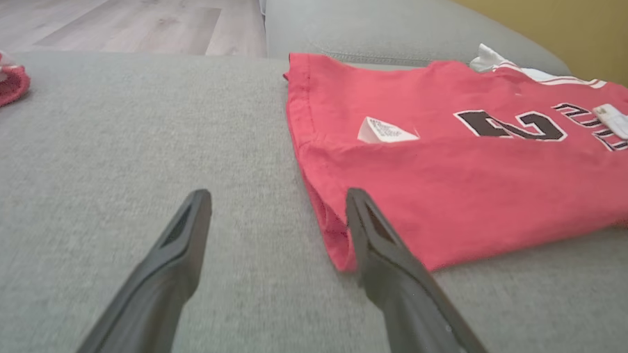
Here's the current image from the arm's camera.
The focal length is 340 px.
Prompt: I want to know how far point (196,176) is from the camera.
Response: 198 mm

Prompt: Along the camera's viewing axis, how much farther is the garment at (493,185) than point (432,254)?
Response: 29 mm

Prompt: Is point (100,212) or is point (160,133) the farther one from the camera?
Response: point (160,133)

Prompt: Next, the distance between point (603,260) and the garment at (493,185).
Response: 70 mm

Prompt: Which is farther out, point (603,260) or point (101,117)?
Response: point (101,117)

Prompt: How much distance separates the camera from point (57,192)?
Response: 173 mm

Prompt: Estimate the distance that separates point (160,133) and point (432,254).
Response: 187 mm

